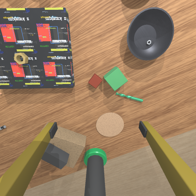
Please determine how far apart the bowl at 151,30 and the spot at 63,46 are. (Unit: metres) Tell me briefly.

0.232 m

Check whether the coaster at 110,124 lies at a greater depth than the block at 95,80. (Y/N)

Y

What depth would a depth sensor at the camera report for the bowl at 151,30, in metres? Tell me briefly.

Looks like 0.290 m.

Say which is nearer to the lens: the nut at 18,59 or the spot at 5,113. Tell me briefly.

It's the nut at 18,59.

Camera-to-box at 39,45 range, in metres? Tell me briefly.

Somewhere near 0.276 m.

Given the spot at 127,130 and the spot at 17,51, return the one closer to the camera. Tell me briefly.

The spot at 17,51 is nearer.

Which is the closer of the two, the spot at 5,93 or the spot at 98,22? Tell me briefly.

I'd say the spot at 98,22.

